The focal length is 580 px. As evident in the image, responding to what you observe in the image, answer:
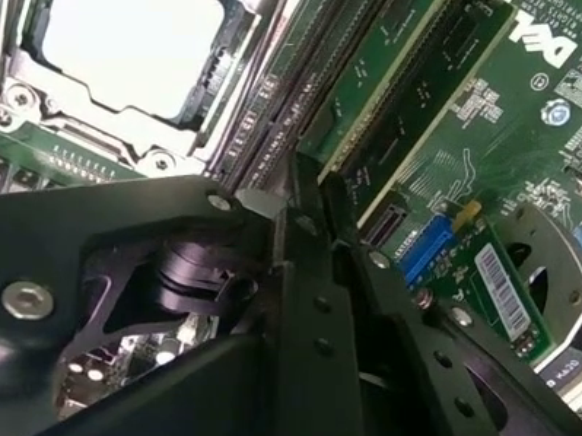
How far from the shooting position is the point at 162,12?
6.12 inches

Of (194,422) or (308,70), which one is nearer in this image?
(194,422)

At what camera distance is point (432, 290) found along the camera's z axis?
18.3 cm

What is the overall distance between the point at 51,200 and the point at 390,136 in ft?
0.331

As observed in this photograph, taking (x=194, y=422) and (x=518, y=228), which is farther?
(x=518, y=228)

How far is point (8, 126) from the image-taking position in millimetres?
180

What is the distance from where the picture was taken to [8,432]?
6.3 centimetres

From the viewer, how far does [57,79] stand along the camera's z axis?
166 mm

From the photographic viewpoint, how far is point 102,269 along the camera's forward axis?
0.301 ft

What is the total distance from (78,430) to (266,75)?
0.128 meters

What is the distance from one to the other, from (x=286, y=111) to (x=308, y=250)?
0.070m

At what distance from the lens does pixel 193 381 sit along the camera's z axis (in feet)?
0.246

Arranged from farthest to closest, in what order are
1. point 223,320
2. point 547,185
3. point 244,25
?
point 547,185 > point 244,25 > point 223,320

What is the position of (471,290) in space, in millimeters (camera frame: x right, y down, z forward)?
(51, 21, 166)

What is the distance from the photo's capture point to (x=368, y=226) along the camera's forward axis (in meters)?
0.188

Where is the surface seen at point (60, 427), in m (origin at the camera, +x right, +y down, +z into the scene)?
(-0.025, 0.023, 0.062)

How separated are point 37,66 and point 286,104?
0.243 feet

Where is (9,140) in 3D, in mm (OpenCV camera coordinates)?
(-92, -25, 184)

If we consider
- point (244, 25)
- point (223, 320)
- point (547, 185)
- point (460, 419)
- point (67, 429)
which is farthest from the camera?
point (547, 185)

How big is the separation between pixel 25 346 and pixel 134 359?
17.9 cm

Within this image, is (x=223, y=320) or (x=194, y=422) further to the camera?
(x=223, y=320)

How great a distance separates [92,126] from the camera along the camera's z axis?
17.7cm

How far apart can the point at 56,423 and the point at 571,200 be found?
178mm
